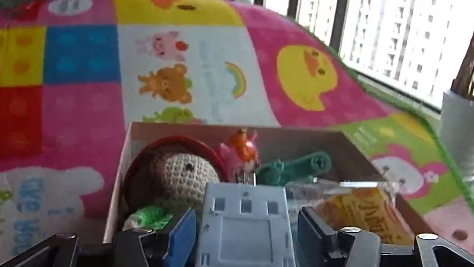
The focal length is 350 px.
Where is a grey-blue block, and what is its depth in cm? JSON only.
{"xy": [244, 233], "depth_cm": 12.8}
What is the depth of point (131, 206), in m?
0.211
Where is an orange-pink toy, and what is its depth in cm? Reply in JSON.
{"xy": [242, 153], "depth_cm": 27.6}
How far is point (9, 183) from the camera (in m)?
0.278
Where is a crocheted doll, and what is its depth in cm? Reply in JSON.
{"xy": [178, 176], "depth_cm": 21.6}
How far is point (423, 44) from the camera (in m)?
2.099
